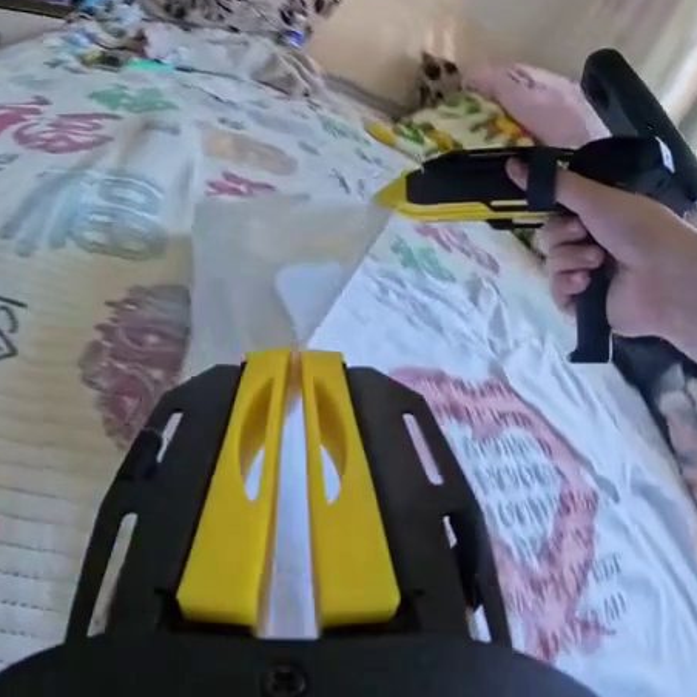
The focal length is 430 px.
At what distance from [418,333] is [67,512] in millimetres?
364

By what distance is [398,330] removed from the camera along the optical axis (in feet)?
1.458

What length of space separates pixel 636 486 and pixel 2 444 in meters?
0.645

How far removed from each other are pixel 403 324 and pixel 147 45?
1071 millimetres

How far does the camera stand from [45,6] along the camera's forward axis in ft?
3.090

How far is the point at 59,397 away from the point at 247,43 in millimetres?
1323

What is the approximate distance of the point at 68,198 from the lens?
1.111 feet

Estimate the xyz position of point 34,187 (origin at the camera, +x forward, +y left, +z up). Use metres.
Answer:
(0.328, 0.296, 0.156)

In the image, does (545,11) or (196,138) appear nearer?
(196,138)

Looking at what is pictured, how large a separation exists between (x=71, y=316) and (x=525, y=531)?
38.8 centimetres

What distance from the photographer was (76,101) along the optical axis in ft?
1.790

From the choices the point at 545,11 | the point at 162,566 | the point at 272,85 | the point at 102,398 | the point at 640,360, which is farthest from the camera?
the point at 545,11

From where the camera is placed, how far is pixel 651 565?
0.384 m

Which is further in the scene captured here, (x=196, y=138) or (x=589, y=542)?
(x=196, y=138)

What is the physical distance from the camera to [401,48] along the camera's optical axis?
171.8 centimetres

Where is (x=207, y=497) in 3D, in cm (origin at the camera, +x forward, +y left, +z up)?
(7.6, 2.6, -2.8)

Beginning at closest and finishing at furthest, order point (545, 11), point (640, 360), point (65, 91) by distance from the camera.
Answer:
point (65, 91) → point (640, 360) → point (545, 11)

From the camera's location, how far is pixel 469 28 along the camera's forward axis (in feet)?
5.740

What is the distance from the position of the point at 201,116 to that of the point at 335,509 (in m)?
0.806

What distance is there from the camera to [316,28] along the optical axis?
1.545m

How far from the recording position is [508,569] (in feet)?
0.965

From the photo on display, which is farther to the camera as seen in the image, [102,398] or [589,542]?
[589,542]

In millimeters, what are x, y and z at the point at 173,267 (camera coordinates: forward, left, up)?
(350, 150, 70)
